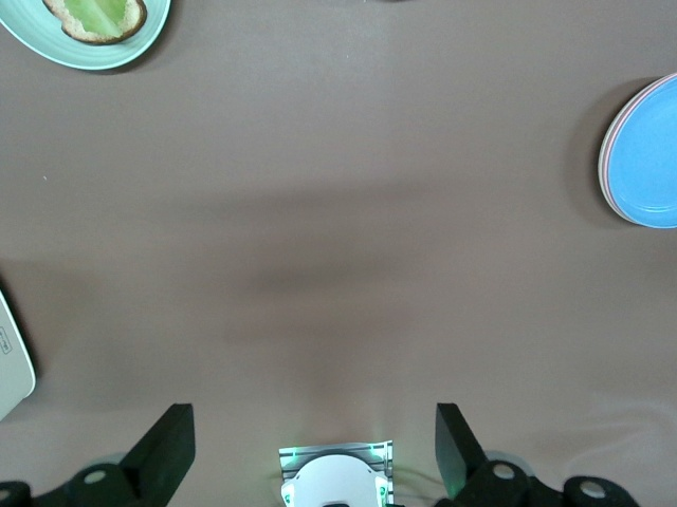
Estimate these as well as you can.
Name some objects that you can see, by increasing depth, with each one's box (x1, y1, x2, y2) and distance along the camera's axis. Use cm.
mint green plate: [0, 0, 170, 71]; 43.9 cm
blue plate: [603, 75, 677, 228]; 54.5 cm
white plastic device: [0, 292, 36, 420]; 57.7 cm

